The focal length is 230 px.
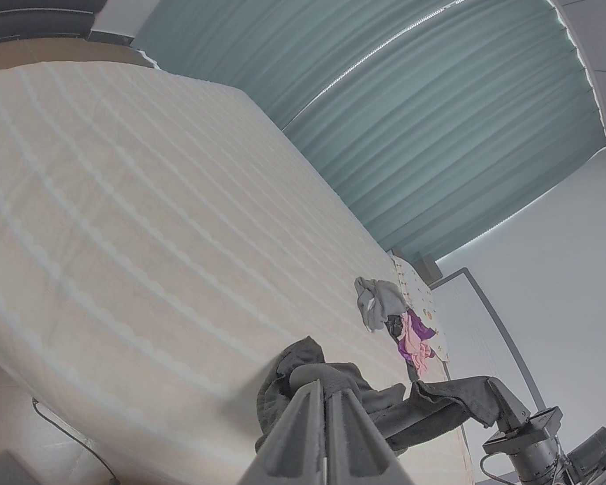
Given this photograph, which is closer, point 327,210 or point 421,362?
point 421,362

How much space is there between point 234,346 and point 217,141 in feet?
1.943

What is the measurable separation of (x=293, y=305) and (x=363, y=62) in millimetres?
1665

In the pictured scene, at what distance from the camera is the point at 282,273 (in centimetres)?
51.8

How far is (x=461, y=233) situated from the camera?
1.748 metres

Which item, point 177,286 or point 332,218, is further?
point 332,218

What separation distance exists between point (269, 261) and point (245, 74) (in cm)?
166.1

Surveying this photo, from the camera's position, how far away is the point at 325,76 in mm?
1416

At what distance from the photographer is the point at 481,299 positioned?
4.051 ft

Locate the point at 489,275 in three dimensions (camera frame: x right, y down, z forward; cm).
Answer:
(135.5, 20.6, 132.9)

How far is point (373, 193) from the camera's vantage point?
5.727 feet

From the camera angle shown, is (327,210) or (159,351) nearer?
(159,351)

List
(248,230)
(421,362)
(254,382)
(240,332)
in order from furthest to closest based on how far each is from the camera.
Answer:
1. (421,362)
2. (248,230)
3. (240,332)
4. (254,382)

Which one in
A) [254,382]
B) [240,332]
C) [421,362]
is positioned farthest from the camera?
[421,362]

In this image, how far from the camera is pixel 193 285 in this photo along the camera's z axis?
0.331 metres

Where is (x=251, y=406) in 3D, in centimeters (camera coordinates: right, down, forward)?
(-7.8, 22.8, 27.1)

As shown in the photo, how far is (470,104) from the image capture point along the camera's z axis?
127.1 centimetres

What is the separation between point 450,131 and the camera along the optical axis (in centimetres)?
140.0

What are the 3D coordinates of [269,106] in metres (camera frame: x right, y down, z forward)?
(-0.255, -1.007, 1.575)

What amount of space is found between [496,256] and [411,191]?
84.9 centimetres

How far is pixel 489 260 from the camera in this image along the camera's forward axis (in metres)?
1.413

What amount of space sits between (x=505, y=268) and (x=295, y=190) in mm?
1554

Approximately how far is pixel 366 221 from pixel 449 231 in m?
0.765
